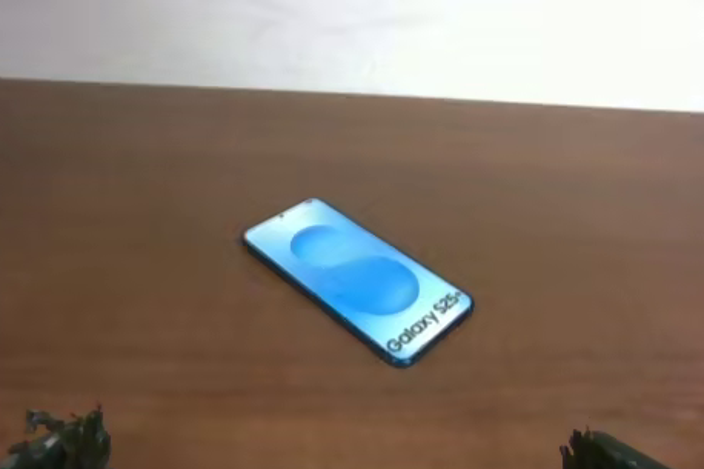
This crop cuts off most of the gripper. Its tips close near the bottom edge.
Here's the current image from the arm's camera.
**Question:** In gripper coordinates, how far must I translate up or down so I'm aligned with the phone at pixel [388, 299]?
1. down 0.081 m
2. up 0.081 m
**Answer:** 1.

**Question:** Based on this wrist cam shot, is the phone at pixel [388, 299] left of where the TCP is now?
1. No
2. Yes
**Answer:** 1.

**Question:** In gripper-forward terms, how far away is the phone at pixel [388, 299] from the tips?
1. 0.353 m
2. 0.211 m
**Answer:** 2.

